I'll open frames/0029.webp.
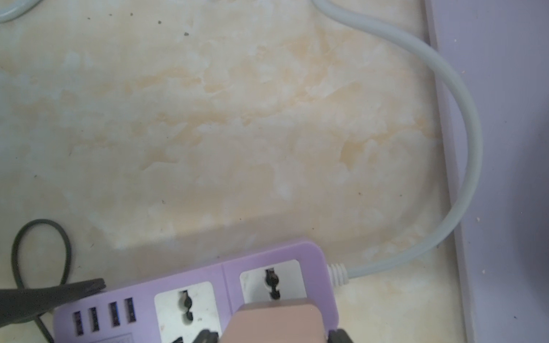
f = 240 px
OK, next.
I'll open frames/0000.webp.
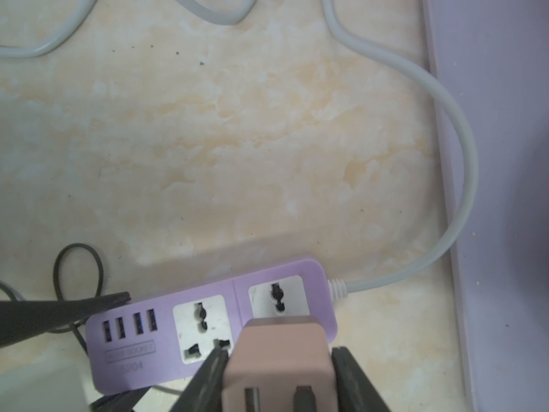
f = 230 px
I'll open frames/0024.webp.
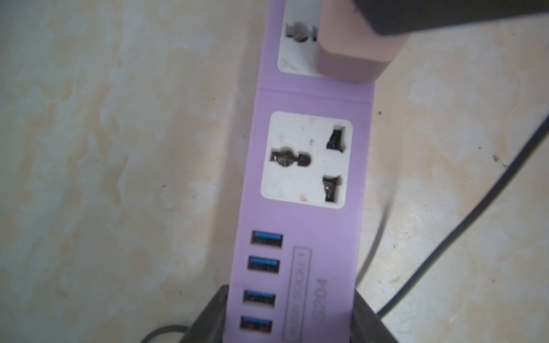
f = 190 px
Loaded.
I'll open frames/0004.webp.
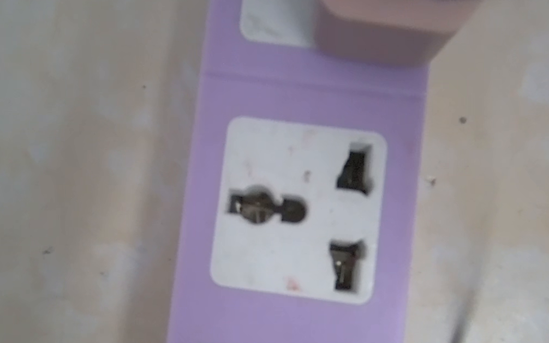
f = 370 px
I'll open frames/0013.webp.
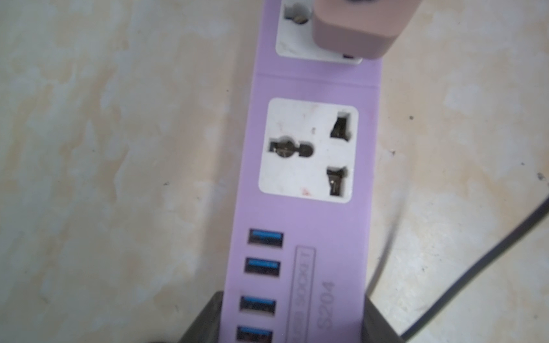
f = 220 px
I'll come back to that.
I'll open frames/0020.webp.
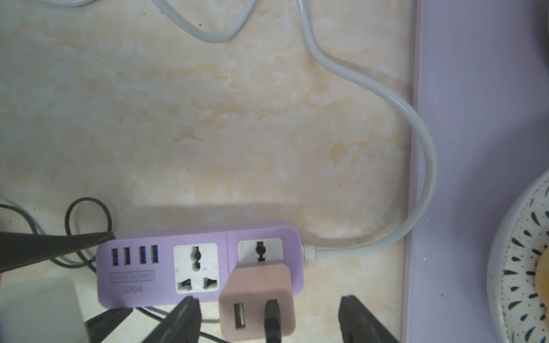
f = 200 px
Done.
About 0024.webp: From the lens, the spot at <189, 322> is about 9.4 centimetres away.
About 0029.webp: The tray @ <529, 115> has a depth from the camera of 16.5 centimetres.
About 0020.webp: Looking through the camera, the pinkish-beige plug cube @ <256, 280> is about 12.0 centimetres away.
